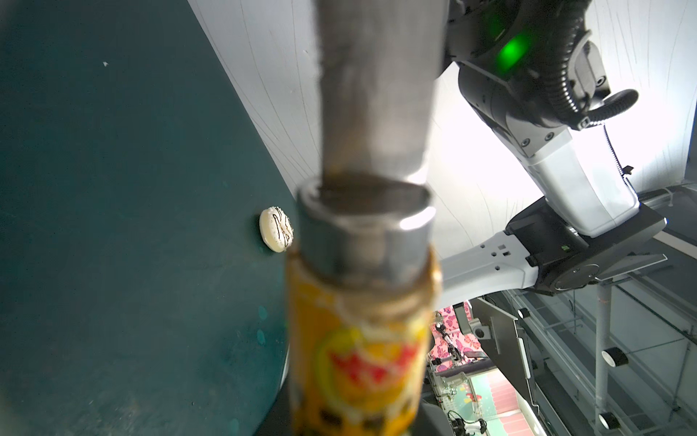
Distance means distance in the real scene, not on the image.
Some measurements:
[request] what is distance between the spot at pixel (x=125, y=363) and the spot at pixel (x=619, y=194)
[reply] Looks like 43.8 cm.
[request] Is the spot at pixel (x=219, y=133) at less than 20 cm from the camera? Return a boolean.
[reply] false
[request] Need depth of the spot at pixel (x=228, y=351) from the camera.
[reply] Roughly 24.3 cm.
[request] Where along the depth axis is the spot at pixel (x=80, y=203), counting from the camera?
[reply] It's about 16.8 cm away.
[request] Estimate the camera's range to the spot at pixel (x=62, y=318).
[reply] About 14.0 cm.
